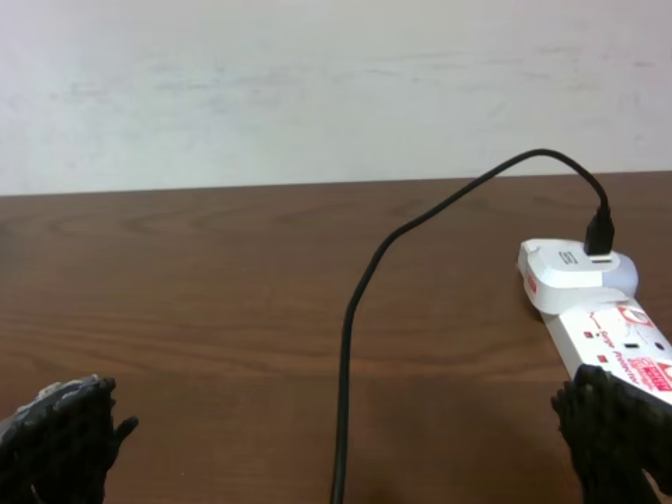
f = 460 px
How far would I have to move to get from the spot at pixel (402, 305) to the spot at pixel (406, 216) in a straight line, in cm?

16.1 cm

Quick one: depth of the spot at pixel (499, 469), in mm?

253 mm

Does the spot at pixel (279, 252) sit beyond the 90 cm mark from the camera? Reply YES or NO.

NO

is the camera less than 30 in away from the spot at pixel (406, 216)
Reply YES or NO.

YES

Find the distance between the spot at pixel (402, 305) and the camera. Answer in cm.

38.3 cm

